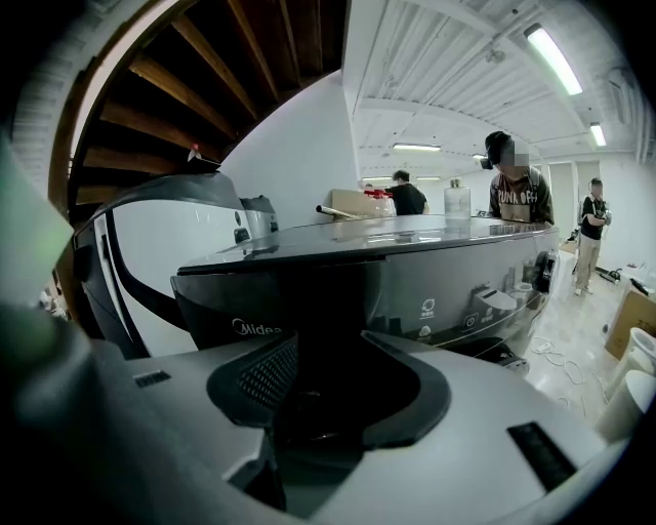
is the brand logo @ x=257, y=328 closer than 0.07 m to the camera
No
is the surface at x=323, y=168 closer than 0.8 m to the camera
No
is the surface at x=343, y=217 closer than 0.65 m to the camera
No
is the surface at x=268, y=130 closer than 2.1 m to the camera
Yes
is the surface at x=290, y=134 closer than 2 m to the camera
Yes
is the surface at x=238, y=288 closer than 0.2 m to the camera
Yes
